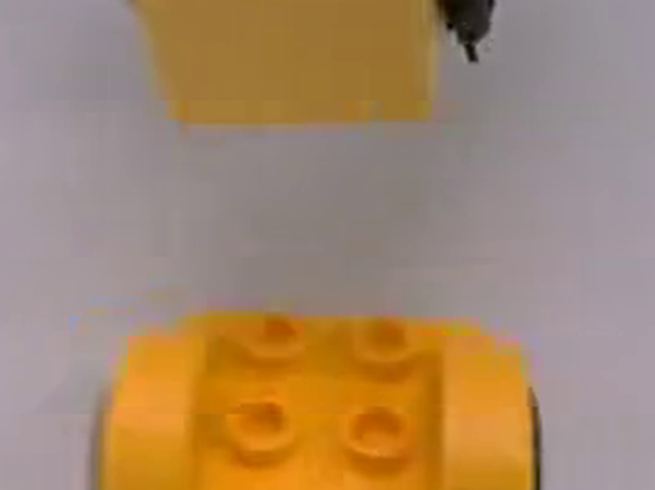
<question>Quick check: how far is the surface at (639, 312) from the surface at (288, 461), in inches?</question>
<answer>3.2 inches</answer>
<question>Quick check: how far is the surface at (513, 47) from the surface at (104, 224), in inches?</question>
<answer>4.3 inches</answer>
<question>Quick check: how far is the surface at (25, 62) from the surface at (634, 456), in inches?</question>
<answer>6.5 inches</answer>
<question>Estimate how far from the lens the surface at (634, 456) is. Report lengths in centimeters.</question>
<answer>15.5 centimeters</answer>
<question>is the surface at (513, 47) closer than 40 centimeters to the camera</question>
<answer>Yes</answer>
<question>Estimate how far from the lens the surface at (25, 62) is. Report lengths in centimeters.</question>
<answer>23.4 centimeters</answer>
